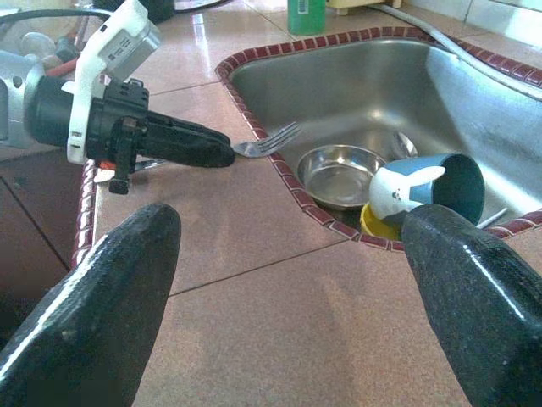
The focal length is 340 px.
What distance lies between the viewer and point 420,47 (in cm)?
51.7

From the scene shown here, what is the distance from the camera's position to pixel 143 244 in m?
0.08

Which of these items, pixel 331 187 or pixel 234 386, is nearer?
pixel 234 386

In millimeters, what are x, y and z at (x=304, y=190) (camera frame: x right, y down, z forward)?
(27, -8, 266)

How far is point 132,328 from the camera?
0.07 meters

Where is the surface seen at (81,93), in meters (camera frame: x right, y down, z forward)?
(-0.126, -0.071, 0.227)

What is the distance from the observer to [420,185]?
0.32m

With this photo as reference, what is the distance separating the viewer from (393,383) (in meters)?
0.16

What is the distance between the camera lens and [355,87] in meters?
0.58

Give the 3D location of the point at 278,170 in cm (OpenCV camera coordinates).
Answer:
(0.7, -2.5, 28.4)

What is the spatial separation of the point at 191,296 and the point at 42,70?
195 mm

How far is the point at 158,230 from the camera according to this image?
0.272 ft

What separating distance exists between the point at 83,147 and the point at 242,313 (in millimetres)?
159

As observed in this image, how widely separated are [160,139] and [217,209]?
69mm

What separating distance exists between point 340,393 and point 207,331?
2.88 inches

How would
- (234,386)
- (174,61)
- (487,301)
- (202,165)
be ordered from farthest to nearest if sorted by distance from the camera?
(174,61)
(202,165)
(234,386)
(487,301)

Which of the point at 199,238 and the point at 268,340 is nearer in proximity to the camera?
the point at 268,340

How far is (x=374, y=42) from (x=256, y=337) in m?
0.52

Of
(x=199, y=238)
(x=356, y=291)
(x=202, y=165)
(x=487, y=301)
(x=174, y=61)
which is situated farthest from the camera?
(x=174, y=61)

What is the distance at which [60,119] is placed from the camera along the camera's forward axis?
0.24 meters

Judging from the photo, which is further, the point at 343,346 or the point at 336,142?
the point at 336,142

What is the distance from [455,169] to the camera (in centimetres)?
33.7

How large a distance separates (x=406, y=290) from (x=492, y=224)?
11.97 inches
